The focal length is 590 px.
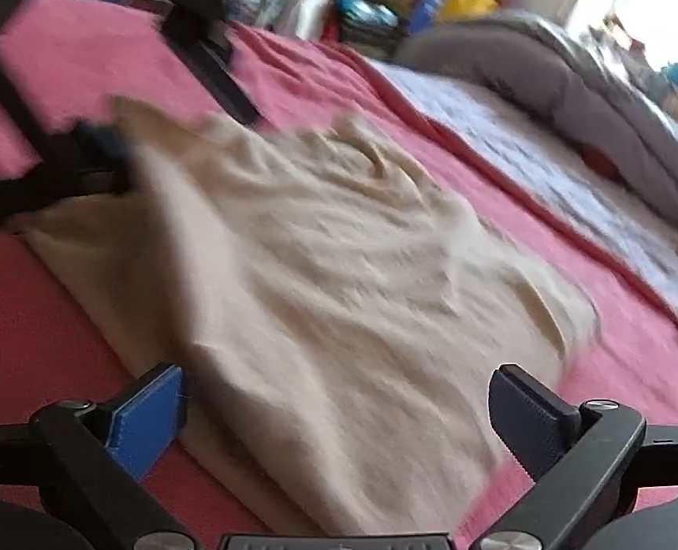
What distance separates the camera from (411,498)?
0.170m

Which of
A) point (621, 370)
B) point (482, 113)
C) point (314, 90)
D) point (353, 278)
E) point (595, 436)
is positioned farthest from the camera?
point (482, 113)

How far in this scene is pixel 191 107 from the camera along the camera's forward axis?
13.51 inches

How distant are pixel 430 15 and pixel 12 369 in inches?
85.62

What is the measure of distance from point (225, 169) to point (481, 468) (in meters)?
0.155

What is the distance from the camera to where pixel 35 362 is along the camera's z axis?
6.08 inches

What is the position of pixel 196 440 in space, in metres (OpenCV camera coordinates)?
(-0.040, 0.047, 0.159)

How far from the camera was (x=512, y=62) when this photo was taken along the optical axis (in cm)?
104.5

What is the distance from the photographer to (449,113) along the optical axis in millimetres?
758

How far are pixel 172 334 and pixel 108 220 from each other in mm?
50

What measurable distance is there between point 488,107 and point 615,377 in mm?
682

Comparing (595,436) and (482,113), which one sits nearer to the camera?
(595,436)

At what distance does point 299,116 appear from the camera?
0.436 m

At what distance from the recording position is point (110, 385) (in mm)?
163

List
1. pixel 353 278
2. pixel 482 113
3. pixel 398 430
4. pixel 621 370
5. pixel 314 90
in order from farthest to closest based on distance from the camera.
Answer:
pixel 482 113 → pixel 314 90 → pixel 621 370 → pixel 353 278 → pixel 398 430

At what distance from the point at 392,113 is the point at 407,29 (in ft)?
5.281

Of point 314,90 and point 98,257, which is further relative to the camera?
point 314,90

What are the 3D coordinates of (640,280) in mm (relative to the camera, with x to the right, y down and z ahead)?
(304, 10, 541)

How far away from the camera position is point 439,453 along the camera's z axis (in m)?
0.187

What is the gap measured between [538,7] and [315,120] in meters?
2.298

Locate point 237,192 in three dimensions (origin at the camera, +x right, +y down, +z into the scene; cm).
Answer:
(-4.2, -3.4, 24.0)

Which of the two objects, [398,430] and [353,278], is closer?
[398,430]

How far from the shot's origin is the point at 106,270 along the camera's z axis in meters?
0.186
